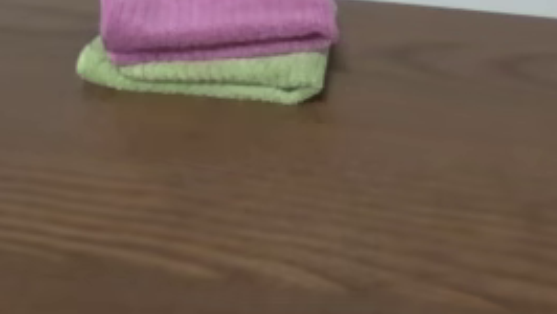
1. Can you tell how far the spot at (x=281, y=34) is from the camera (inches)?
18 in
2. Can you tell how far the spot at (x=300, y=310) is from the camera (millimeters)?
320 mm
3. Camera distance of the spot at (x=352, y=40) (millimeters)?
544 mm
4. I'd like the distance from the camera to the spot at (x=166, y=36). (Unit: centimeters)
46 cm
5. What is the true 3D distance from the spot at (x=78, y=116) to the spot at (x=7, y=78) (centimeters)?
8 cm
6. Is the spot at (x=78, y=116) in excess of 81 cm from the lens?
no
